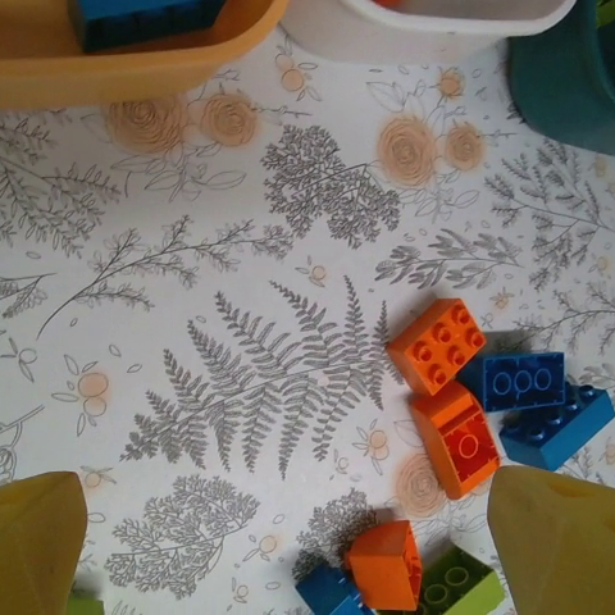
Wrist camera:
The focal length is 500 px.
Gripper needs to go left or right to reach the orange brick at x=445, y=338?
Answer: The answer is right.
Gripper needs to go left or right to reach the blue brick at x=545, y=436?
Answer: The answer is right.
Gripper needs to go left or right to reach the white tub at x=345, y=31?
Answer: The answer is right.
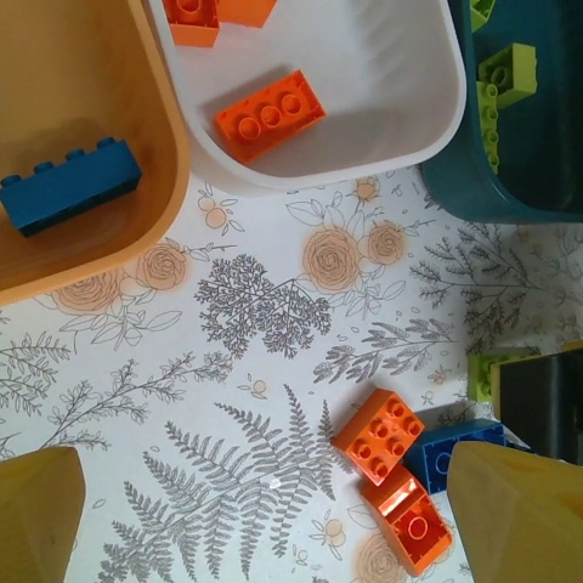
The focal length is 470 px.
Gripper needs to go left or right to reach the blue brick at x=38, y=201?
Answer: The answer is left.
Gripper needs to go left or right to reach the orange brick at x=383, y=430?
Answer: The answer is right.
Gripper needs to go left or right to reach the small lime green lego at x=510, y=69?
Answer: The answer is right.
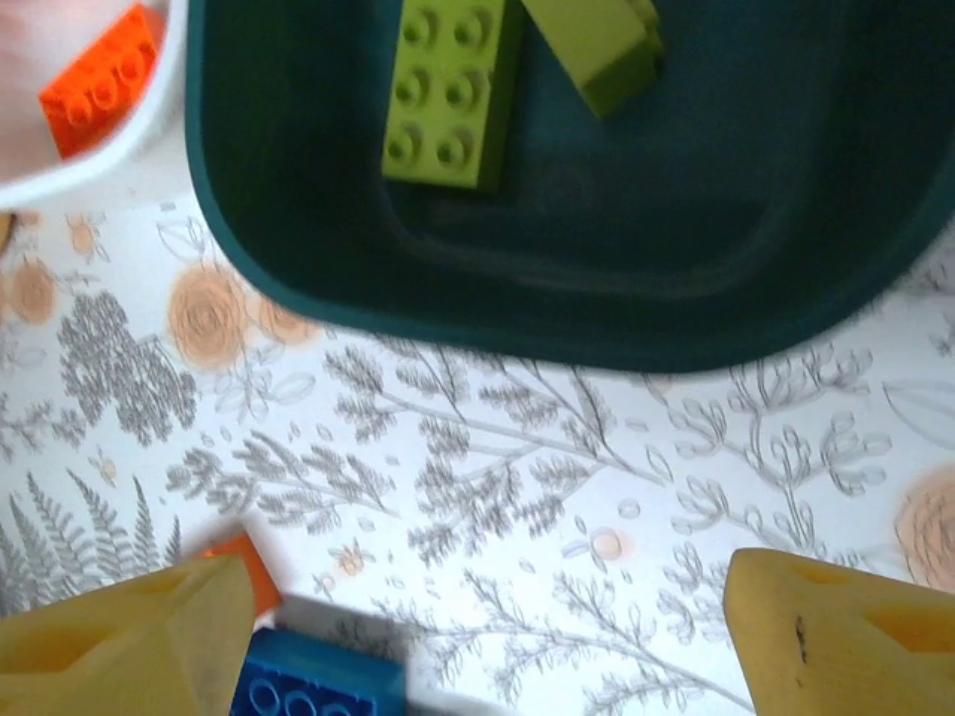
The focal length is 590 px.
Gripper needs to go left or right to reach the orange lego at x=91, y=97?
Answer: The answer is left.
